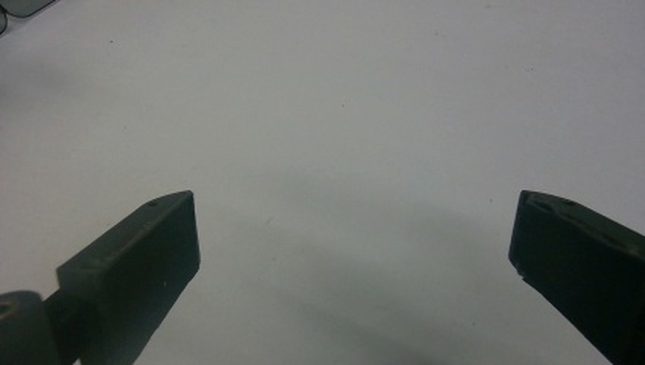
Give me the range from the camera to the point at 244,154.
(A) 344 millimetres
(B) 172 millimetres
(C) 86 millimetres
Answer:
B
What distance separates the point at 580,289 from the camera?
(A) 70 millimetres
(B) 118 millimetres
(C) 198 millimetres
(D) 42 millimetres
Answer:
A
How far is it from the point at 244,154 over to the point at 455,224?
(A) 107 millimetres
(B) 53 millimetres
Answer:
A
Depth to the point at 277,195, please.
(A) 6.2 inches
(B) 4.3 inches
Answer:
A
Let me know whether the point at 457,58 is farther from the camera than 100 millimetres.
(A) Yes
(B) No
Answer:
A
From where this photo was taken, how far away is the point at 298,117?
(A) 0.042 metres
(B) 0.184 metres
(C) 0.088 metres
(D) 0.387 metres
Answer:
B
